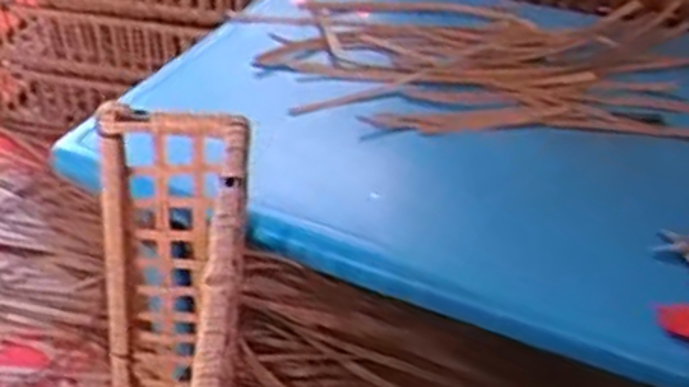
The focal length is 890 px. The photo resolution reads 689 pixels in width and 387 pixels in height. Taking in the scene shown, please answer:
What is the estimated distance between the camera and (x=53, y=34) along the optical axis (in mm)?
1884

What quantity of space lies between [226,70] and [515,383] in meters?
0.577

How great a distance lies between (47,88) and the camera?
6.587ft

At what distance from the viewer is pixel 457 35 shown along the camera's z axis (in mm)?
1183

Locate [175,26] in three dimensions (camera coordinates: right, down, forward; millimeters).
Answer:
(-330, -325, 1728)

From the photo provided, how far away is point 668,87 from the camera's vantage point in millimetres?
1139

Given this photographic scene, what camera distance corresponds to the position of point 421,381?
4.228 feet

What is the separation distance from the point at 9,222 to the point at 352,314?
805mm

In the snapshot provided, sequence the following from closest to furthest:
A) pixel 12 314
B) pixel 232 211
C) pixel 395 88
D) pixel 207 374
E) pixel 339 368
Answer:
pixel 207 374 → pixel 232 211 → pixel 395 88 → pixel 339 368 → pixel 12 314

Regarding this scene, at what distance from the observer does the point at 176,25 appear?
1726mm

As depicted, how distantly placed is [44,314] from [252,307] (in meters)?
0.396

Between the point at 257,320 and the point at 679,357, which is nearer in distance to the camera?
the point at 679,357

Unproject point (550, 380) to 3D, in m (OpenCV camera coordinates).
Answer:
(0.276, 0.251, 1.210)

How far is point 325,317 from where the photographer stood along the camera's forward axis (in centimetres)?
138.4

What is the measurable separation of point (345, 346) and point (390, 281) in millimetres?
528

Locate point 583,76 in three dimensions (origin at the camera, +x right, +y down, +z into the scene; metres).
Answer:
(0.316, -0.154, 1.176)

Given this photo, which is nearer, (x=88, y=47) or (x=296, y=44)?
(x=296, y=44)

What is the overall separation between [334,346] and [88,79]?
0.934 m

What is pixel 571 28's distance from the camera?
1252 mm

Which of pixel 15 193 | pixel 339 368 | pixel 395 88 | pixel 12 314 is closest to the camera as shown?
pixel 395 88

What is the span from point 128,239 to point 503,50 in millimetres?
553

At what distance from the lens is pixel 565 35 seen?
119.8 centimetres

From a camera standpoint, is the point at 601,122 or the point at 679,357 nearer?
the point at 679,357
